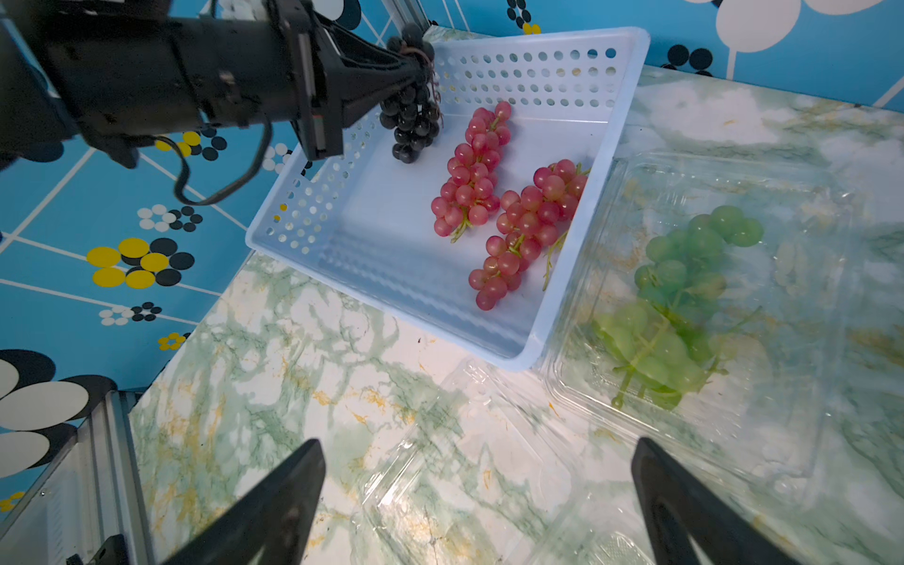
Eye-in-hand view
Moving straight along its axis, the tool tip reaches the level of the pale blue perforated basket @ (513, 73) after 30 centimetres.
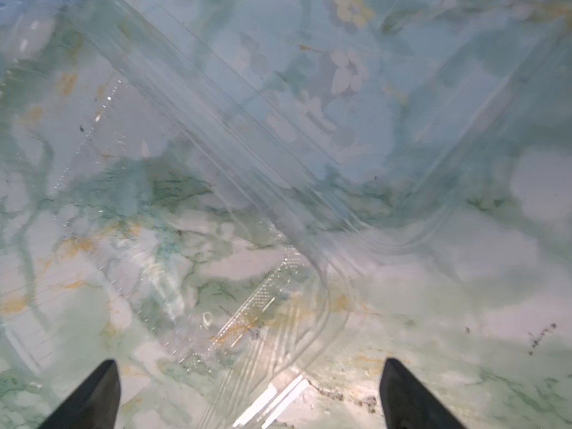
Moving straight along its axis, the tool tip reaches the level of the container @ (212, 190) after 9 centimetres.
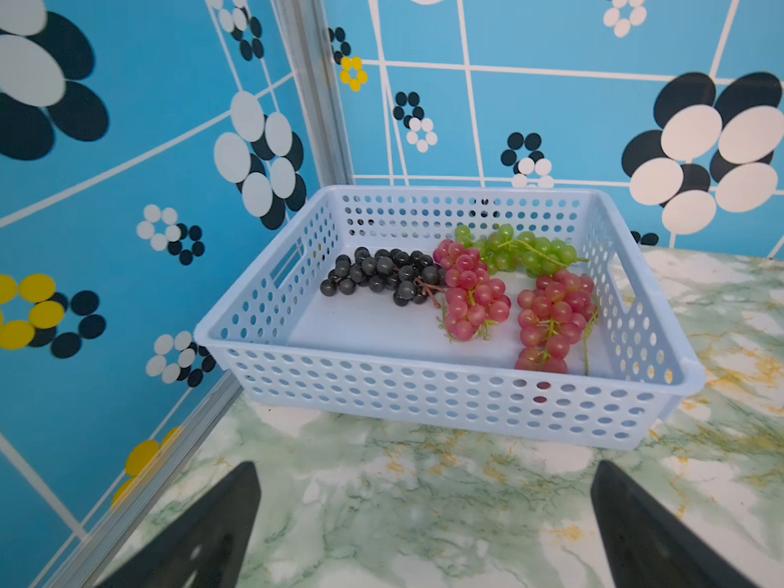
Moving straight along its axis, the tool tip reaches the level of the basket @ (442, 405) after 12 centimetres.
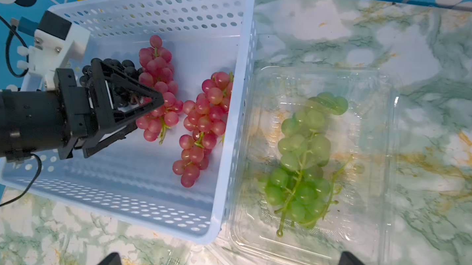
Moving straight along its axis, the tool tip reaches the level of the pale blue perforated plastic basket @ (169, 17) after 28 centimetres.
